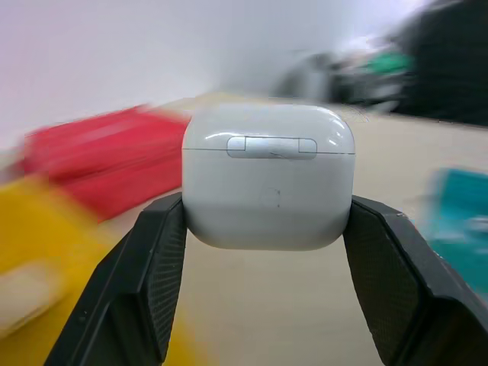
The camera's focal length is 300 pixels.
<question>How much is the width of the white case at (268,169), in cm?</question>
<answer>4.9 cm</answer>
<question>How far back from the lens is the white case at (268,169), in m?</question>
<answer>0.084 m</answer>
